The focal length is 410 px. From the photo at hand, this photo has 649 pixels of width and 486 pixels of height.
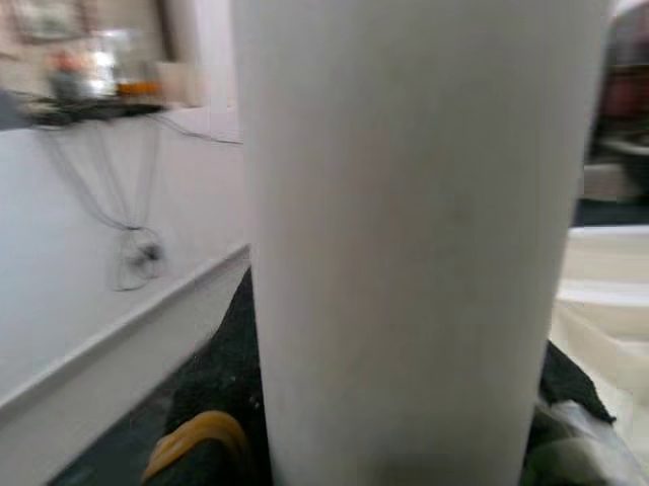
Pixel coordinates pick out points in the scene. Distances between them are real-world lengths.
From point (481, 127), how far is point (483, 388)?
0.04m

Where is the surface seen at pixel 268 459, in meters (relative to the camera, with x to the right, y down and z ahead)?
(-0.009, 0.035, 0.063)

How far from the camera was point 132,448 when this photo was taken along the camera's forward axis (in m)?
0.26

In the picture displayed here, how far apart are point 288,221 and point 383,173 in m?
0.01

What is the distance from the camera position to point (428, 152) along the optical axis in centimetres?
4.3

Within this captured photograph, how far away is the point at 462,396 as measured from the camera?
5.4 cm

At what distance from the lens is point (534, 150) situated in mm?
45

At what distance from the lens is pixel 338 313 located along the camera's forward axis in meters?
0.05

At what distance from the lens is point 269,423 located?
0.06 meters

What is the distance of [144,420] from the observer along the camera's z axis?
0.28m

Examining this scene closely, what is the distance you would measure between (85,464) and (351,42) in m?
0.31

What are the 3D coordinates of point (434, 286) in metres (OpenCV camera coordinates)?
(0.013, 0.005, 0.048)

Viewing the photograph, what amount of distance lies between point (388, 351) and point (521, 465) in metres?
0.03

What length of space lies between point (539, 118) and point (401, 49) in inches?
0.69

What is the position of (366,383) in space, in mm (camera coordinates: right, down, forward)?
(5, 19, 53)

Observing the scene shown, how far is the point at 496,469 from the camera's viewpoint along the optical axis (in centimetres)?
6.0

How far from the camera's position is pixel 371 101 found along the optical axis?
42 millimetres
